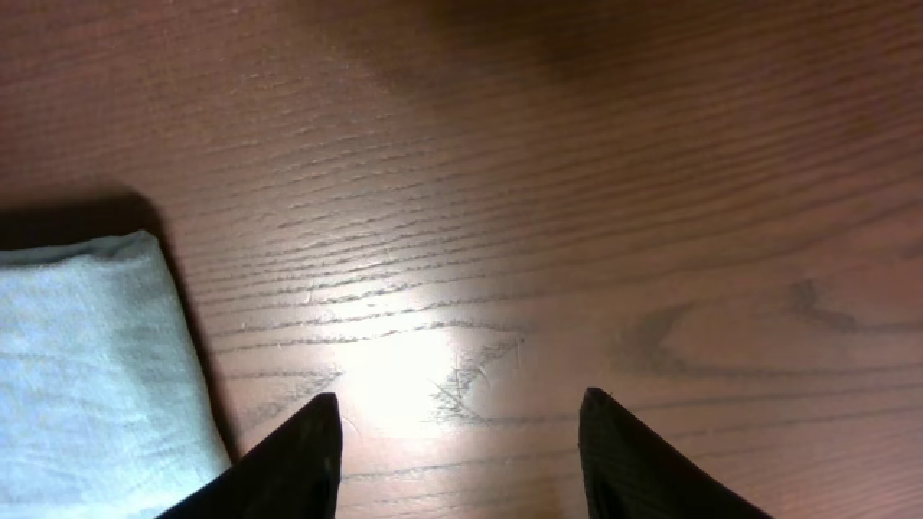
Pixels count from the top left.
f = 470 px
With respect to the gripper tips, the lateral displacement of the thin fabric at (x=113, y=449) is 14.0 cm to the left.
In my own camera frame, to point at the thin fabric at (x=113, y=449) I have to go down.
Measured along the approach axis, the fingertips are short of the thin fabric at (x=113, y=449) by 6.6 cm.
